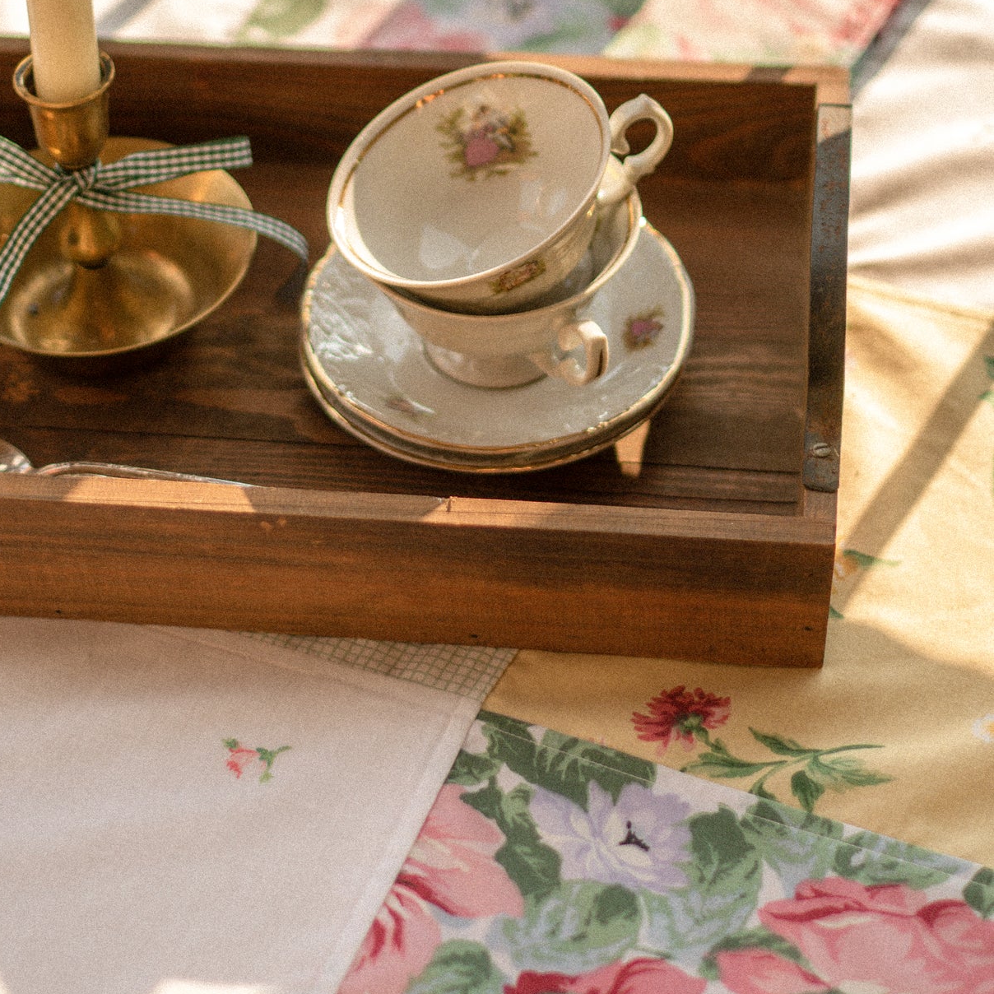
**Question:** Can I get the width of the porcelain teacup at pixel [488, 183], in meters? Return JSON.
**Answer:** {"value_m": 0.087}

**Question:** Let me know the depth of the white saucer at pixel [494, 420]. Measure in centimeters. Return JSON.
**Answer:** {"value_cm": 88.5}

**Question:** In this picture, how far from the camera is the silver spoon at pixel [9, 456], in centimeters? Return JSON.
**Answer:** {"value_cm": 89.0}

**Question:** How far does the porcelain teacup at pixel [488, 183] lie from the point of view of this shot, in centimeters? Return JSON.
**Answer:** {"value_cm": 92.1}

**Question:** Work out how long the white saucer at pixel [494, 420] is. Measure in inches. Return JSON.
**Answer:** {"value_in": 5.3}

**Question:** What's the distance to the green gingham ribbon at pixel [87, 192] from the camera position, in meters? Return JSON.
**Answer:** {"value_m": 0.932}

